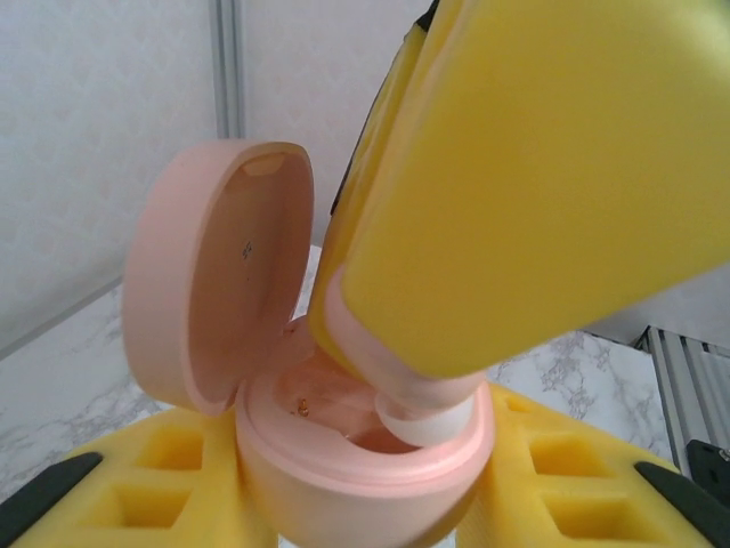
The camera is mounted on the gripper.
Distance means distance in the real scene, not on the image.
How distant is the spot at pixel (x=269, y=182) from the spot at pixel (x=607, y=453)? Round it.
7 cm
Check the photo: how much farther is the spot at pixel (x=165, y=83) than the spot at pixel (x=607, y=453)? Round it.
55 cm
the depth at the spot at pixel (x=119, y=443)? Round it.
6 cm
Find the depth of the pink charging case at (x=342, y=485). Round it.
5 cm
